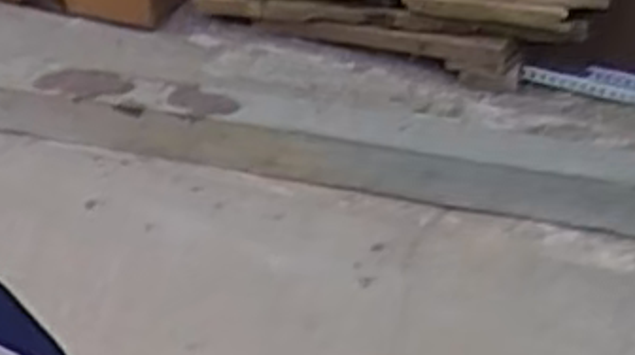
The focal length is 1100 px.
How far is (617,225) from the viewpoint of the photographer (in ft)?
4.813

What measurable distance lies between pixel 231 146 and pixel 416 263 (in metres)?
0.324

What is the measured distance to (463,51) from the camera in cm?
174.8

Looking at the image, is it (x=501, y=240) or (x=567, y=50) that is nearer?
(x=501, y=240)

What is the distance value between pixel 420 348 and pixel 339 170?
29.3cm

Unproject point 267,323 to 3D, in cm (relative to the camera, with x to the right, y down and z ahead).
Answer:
(-6.7, 19.6, 147.9)

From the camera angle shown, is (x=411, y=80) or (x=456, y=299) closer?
(x=456, y=299)

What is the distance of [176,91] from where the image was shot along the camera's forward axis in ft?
5.236

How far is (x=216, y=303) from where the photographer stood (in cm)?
150.8

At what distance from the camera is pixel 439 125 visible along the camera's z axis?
165.6cm

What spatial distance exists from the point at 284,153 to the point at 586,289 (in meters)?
0.468

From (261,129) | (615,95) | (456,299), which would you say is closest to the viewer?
(456,299)

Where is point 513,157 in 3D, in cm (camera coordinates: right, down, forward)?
(26.6, -2.7, 148.0)

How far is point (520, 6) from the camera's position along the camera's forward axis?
5.469 feet

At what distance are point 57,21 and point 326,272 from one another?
31.93 inches

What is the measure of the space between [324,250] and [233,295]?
141mm

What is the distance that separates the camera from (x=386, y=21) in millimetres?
1779

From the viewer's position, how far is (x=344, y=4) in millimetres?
1820

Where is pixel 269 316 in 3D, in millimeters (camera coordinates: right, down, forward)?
(-64, 186, 1477)

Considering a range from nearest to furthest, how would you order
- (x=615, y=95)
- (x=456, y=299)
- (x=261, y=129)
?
(x=456, y=299) < (x=261, y=129) < (x=615, y=95)

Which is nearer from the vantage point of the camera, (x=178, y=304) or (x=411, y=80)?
(x=178, y=304)

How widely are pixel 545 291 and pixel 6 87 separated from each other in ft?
3.097

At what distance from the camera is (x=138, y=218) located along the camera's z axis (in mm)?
1613
